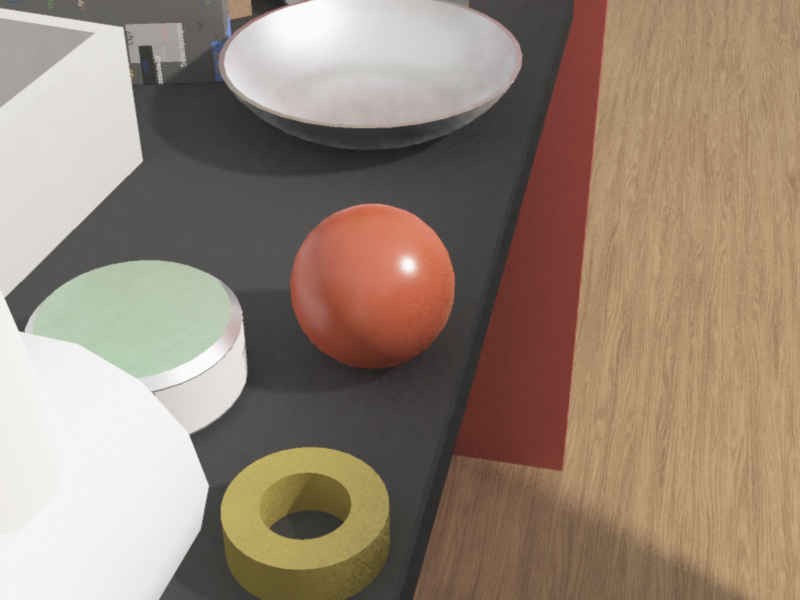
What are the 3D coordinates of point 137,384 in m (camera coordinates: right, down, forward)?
(-0.054, 0.017, 0.262)

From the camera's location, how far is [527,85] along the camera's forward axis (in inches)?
28.80

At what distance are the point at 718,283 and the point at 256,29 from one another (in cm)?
110.4

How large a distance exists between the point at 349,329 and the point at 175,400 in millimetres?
71

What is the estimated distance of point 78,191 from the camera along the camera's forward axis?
61.3 centimetres

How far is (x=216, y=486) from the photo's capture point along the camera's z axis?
47.5cm

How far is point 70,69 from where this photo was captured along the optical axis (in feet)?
1.922

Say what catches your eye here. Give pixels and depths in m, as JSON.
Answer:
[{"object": "can", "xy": [157, 332], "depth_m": 0.493}, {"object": "bowl", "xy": [370, 69], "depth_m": 0.740}]

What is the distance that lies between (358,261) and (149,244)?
15.6 cm

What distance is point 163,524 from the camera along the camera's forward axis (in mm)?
259

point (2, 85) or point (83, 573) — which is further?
point (2, 85)

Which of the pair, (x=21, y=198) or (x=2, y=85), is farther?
(x=2, y=85)

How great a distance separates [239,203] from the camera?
633 mm

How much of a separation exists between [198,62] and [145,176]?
10.5cm

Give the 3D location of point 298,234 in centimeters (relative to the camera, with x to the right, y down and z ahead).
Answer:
(-4.9, -3.1, 61.0)

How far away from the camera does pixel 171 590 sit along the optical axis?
435 millimetres

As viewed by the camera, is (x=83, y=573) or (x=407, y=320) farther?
(x=407, y=320)

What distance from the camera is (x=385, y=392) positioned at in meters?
0.517
